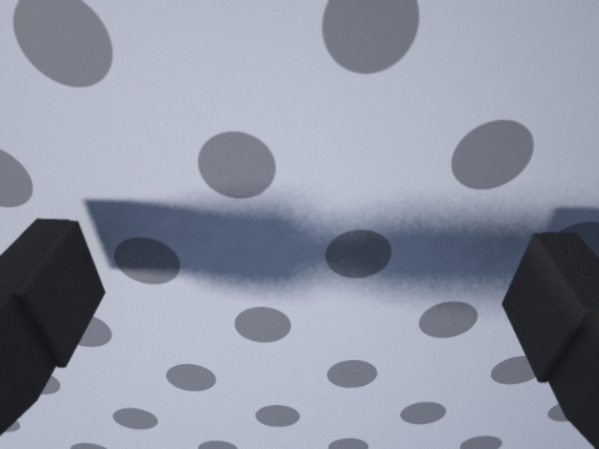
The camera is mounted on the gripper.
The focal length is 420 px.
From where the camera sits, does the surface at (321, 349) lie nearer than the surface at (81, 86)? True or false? False
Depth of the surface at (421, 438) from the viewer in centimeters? 17.8 cm
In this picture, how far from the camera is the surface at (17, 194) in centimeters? 10.1 cm
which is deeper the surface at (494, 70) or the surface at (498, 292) The surface at (498, 292)
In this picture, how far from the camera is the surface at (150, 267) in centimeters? 11.5 cm
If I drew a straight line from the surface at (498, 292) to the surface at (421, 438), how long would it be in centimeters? 9.1 cm
